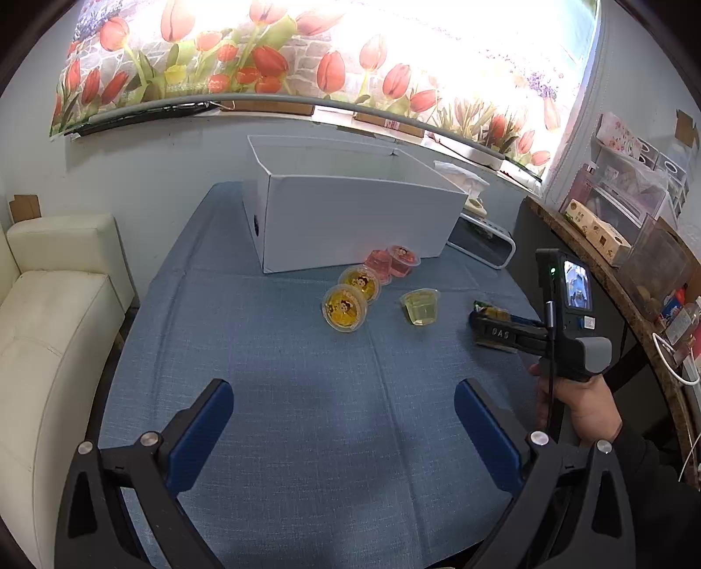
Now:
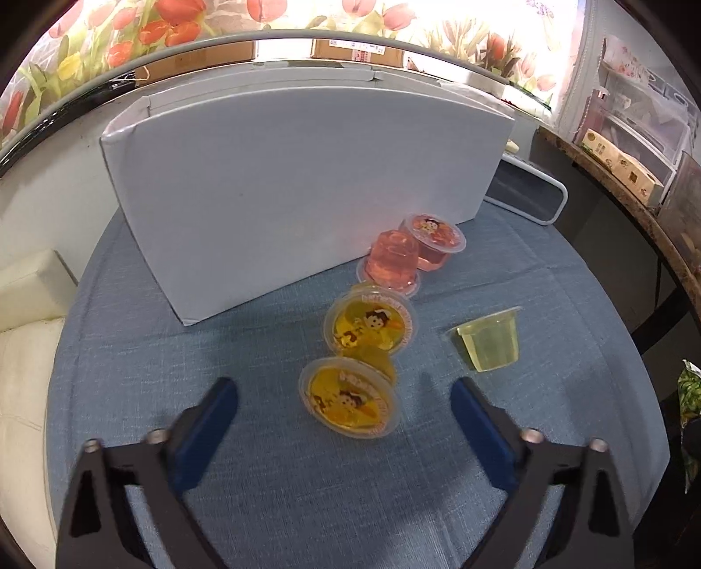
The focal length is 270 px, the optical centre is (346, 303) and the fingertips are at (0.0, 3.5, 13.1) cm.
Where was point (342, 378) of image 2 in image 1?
[344, 293]
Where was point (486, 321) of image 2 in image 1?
[420, 294]
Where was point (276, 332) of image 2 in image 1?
[313, 285]
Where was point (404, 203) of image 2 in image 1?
[388, 238]
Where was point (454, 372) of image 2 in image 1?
[399, 321]
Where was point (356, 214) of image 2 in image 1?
[362, 238]
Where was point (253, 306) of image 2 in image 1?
[303, 273]
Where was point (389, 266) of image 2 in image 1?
[374, 268]
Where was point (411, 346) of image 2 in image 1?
[378, 301]
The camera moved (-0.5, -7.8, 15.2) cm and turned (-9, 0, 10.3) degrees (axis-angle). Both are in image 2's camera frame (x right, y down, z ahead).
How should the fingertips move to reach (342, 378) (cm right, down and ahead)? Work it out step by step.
Same point in image 1: (344, 293)
Lens distortion: small
With the camera's turn undone = (344, 293) rotated by (9, 0, -10.3) degrees = (338, 251)
Shift in y = 251 − 378 = -127 px
Pixels from centre = 251 − 303 = -52 px
Depth = (focal length × move down − pixels from centre × move ahead) ÷ shift = (270 × (-7.8) − (-52) × 15.2) ÷ (-127) = (-2106 − (-790.4)) ÷ (-127) = -1315.6 ÷ (-127) = 10.4 cm
Right of the camera = (x − centre x) × depth ÷ focal length = (342 − 346) × 10.4 ÷ 270 = -0.2 cm
Down from the camera = (y − centre y) × depth ÷ focal length = (378 − 303) × 10.4 ÷ 270 = 2.9 cm
From the fingertips = (right, down, depth) − fingertips = (-0.2, 2.9, 10.4) − (0.0, 3.5, 13.1) = (-0.2, -0.6, -2.7) cm
Between the fingers? maybe
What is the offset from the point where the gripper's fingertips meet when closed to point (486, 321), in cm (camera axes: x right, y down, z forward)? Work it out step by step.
Same point in image 1: (420, 294)
Lens distortion: large, but it has little effect on this depth
With the camera's turn undone = (420, 294) rotated by (9, 0, -10.3) degrees = (415, 238)
Shift in y = 238 − 321 = -83 px
Pixels from centre = 238 − 303 = -65 px
Depth = (focal length × move down − pixels from centre × move ahead) ÷ shift = (270 × (-7.8) − (-65) × 15.2) ÷ (-83) = (-2106 − (-988)) ÷ (-83) = -1118 ÷ (-83) = 13.5 cm
Right of the camera ≈ 7.8 cm
Down from the camera ≈ 1.0 cm
From the fingertips = (right, down, depth) − fingertips = (7.8, 1.0, 13.5) − (0.0, 3.5, 13.1) = (7.8, -2.5, 0.4) cm
Between the fingers? no
